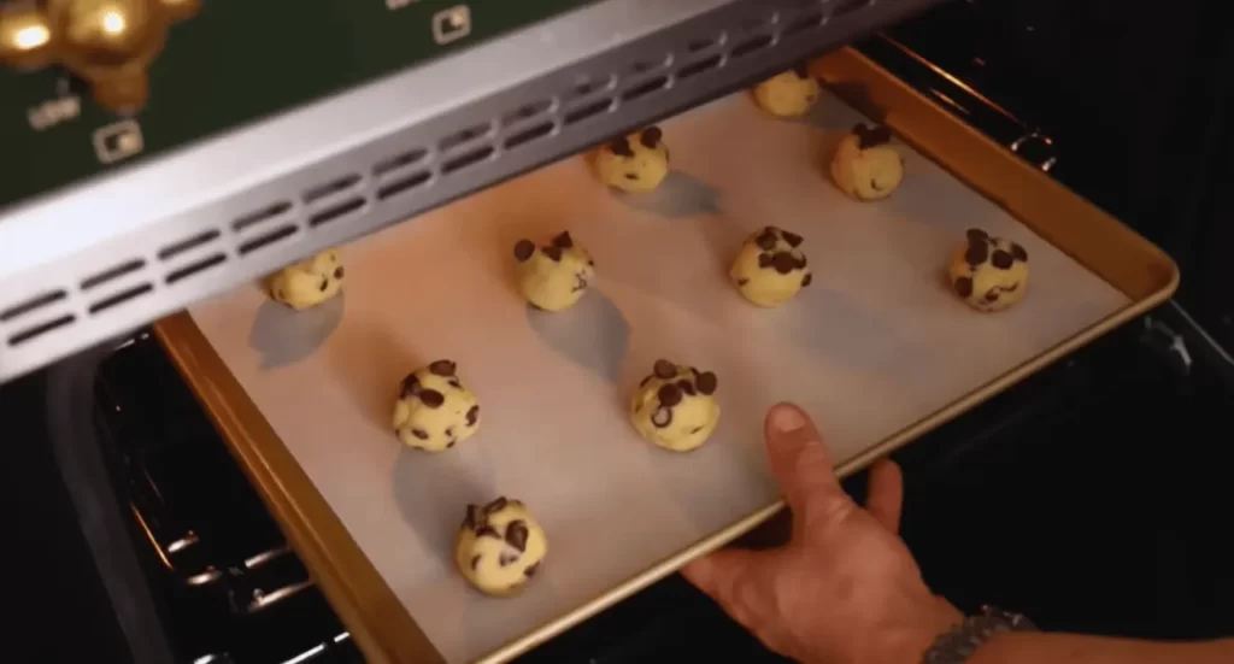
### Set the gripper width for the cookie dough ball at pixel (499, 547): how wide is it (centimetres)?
4

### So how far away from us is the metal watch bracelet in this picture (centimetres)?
76

